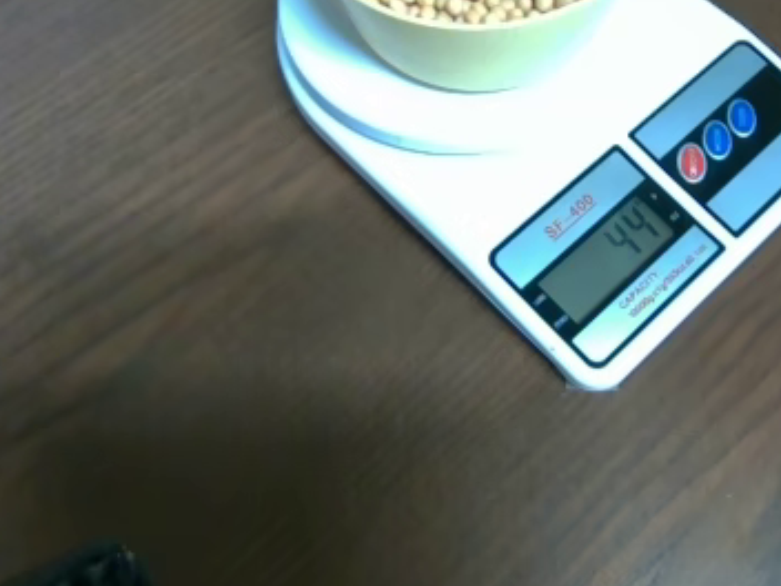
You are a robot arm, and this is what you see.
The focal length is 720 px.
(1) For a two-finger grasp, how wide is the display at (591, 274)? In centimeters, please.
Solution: 2.0cm
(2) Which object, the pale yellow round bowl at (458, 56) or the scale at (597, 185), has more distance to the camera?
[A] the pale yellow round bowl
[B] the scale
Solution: B
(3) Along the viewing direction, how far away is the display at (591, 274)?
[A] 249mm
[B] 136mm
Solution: A
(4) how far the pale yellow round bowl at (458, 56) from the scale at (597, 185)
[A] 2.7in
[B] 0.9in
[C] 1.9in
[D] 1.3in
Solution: A
